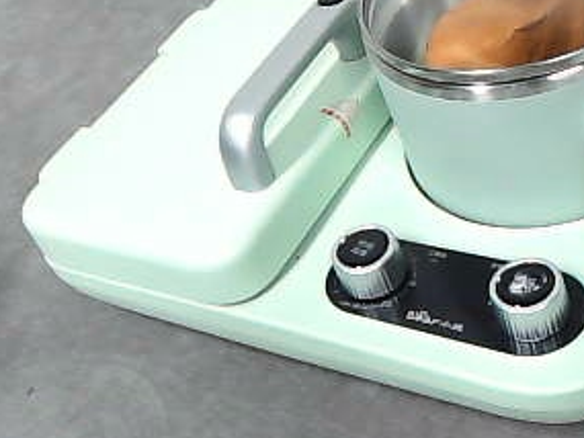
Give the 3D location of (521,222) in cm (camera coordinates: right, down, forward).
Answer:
(11.1, 0.1, 43.8)

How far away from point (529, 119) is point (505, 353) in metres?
0.102

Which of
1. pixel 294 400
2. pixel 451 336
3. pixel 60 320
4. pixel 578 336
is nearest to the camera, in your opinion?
pixel 578 336

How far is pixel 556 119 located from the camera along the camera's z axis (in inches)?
15.35

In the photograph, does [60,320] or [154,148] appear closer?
[154,148]

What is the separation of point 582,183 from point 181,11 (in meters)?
0.514

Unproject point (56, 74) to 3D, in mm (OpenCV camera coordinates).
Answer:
(-200, -123, 837)

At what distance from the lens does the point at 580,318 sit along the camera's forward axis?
1.281 ft

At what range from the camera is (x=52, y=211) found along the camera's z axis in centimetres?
52.9

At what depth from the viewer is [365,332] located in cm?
43.2

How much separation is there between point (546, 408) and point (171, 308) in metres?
0.216

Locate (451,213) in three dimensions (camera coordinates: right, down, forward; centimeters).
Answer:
(8.1, -0.3, 46.7)

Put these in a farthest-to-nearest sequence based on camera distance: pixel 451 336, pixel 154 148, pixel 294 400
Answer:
pixel 154 148, pixel 294 400, pixel 451 336

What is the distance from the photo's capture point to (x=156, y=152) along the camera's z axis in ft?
1.751

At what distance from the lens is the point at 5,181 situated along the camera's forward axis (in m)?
0.741

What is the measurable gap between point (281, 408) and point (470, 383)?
0.128 m

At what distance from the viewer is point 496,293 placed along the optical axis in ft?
1.304

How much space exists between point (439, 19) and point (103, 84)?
40.5 cm

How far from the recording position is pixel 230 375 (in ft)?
1.698

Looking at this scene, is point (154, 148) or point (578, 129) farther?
point (154, 148)

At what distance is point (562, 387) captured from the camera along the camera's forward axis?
1.221 feet

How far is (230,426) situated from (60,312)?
0.558 feet

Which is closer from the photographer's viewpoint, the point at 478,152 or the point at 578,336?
the point at 578,336
